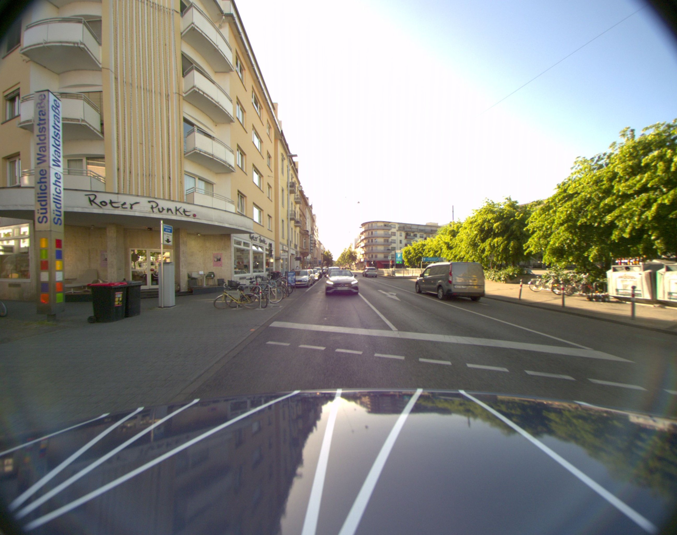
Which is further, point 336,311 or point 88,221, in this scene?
point 88,221

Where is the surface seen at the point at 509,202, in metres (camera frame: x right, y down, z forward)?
(15.12, -6.01, 21.17)

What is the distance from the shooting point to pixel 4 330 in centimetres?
611

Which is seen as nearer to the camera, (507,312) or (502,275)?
(507,312)

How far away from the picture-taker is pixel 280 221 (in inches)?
1128

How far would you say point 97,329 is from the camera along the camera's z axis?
20.2ft

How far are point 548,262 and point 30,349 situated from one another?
19.5 m

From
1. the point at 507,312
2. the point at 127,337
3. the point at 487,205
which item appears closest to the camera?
the point at 127,337

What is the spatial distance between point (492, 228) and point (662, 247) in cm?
1259

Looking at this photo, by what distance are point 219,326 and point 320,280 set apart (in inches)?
892

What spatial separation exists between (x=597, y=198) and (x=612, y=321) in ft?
22.7

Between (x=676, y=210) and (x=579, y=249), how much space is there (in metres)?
3.94

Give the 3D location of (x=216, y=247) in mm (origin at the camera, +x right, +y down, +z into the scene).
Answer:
(-7711, -1406, 14889)

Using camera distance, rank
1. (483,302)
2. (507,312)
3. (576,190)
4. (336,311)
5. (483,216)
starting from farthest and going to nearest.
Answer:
1. (483,216)
2. (576,190)
3. (483,302)
4. (507,312)
5. (336,311)

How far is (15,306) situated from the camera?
9.71 metres

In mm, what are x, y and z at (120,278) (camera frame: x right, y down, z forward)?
(-10447, 394, 11341)

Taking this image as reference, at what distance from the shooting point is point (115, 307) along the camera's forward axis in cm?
651

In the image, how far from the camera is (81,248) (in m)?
11.7

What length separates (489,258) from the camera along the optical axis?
2274cm

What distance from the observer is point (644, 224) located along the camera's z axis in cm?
877

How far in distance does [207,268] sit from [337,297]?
28.9 feet

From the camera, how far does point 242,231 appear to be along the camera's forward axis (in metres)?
13.3

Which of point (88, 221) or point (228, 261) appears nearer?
point (88, 221)
